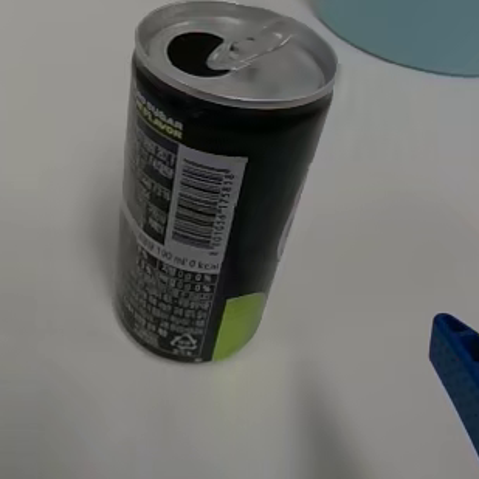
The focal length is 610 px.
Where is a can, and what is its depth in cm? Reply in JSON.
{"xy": [225, 129], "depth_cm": 14.0}
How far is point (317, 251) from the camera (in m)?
0.248
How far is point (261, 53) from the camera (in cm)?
15.7
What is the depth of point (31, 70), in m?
0.324
